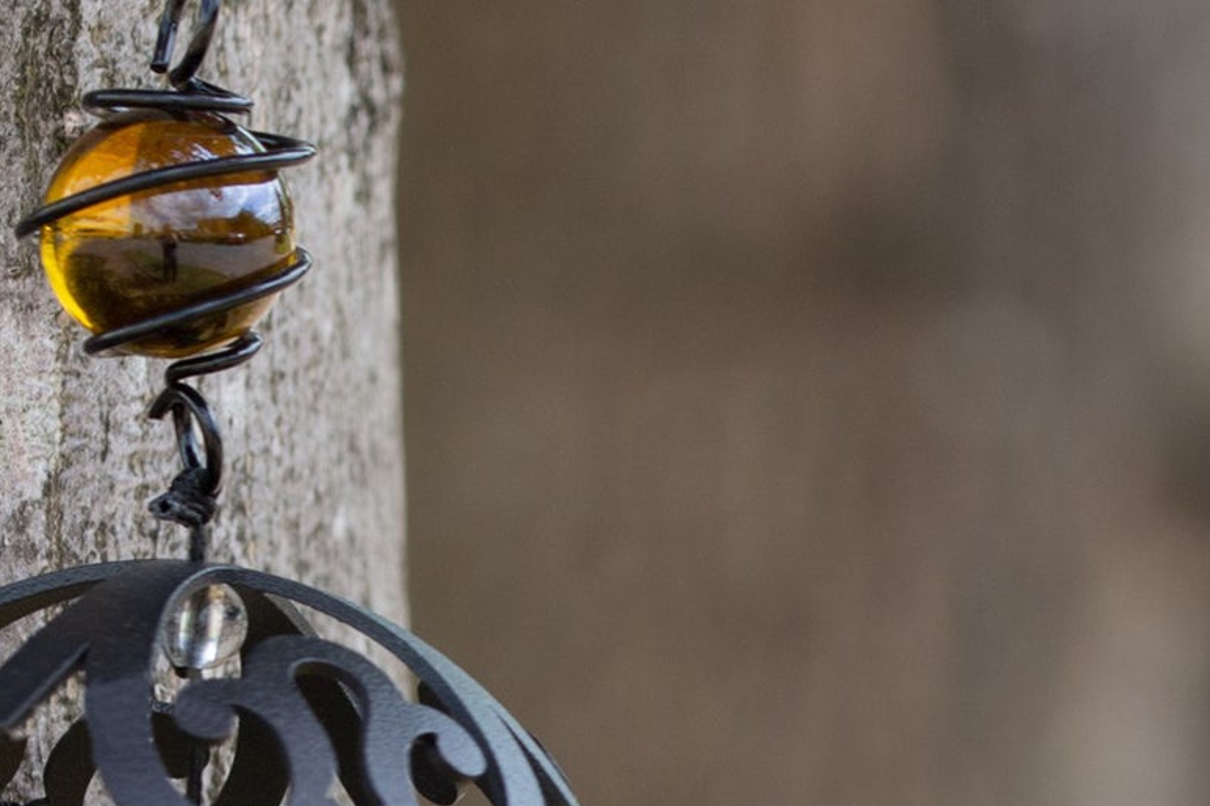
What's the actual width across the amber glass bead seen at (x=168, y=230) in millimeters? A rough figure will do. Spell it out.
seventeen millimetres
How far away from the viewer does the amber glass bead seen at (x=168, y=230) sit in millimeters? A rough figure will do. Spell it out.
two hundred fifty-six millimetres
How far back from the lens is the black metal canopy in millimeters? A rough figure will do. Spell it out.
two hundred fifty-nine millimetres
